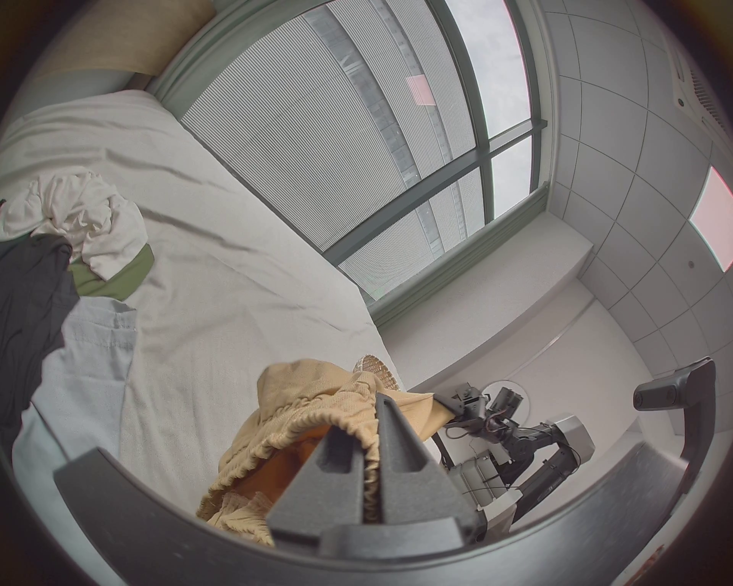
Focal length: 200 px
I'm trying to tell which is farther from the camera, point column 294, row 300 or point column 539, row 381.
My answer is point column 539, row 381.

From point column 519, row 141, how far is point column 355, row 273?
Approximately 1.98 metres.

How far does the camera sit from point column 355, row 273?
1.75 metres.

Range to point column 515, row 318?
About 1.71 metres from the camera.

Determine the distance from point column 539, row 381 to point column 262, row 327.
~2.90 metres

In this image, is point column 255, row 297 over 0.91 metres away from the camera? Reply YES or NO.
NO

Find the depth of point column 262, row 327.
Depth: 0.47 metres.

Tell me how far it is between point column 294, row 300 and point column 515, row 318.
Approximately 2.07 metres.

